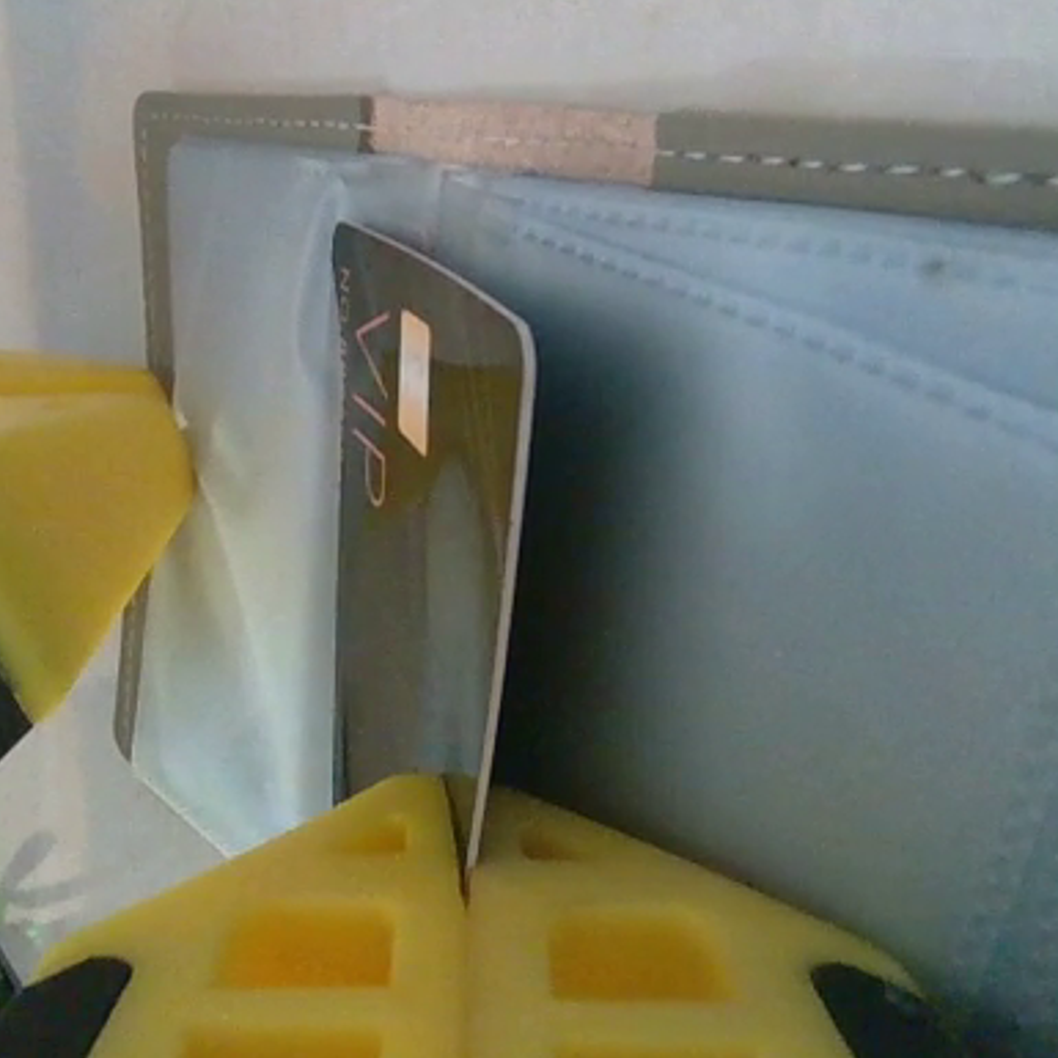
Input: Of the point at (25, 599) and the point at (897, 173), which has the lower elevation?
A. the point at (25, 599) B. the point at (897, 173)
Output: B. the point at (897, 173)
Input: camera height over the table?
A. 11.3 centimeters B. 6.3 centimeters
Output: B. 6.3 centimeters
